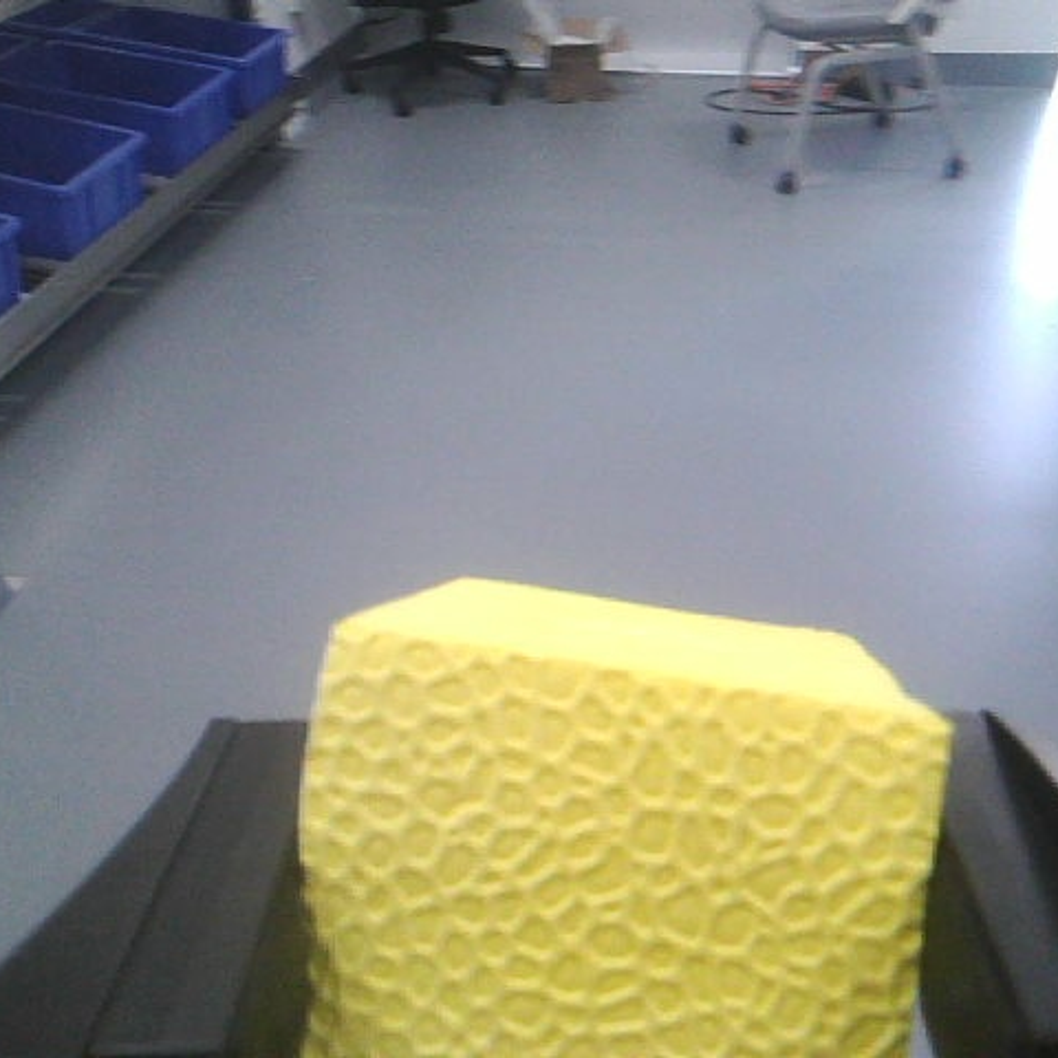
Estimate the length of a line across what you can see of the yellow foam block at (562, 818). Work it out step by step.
Real span ≈ 5.6 cm
Edge pixels: (298, 818), (940, 818)
Span in the image = 940 - 298 = 642 px
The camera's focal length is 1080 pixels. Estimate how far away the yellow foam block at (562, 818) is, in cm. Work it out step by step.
Distance from the camera = focal length · real span / span in the image = 1080 · 5.6 / 642 = 9.4 cm
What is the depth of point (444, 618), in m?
0.096
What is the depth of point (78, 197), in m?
2.104
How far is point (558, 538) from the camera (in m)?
1.801
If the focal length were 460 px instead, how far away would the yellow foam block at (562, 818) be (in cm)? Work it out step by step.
Distance from the camera = focal length · real span / span in the image = 460 · 5.6 / 642 = 4.0 cm
